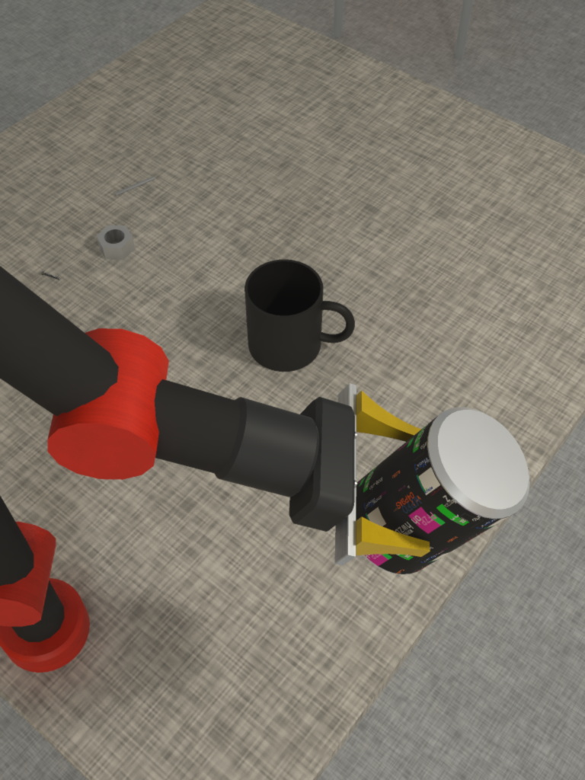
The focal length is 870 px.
Question: How far is the nut at x=112, y=237 from me, looking through this camera?
A. 216.4 centimetres B. 871.0 centimetres C. 434.2 centimetres D. 107.9 centimetres
Answer: D. 107.9 centimetres

Question: Would you say the mug at x=293, y=332 is behind point x=111, y=250, depth-wise, from the camera's view?
A. Yes B. No
Answer: B. No

Question: What's the z-distance of the can at x=445, y=486 from the camera?
A. 110.7 centimetres B. 50.6 centimetres
Answer: B. 50.6 centimetres

Question: Guess how far point x=343, y=394 is from the lens.
A. 27.1 centimetres B. 57.5 centimetres C. 121.7 centimetres
Answer: B. 57.5 centimetres

Question: Which object, point x=371, y=47 or point x=546, y=676, has more distance to the camera?
A. point x=371, y=47 B. point x=546, y=676
Answer: A. point x=371, y=47

Question: Point x=222, y=659 is how far from the camera?
A. 78.1 centimetres B. 38.7 centimetres C. 157.6 centimetres
Answer: A. 78.1 centimetres

Question: Give the depth of point x=566, y=66 relative to the camera.
A. 261.2 centimetres B. 742.3 centimetres C. 154.9 centimetres D. 440.3 centimetres
Answer: A. 261.2 centimetres

Question: Please report the distance between the lens and point x=260, y=269.
A. 152.6 centimetres B. 93.7 centimetres
Answer: B. 93.7 centimetres

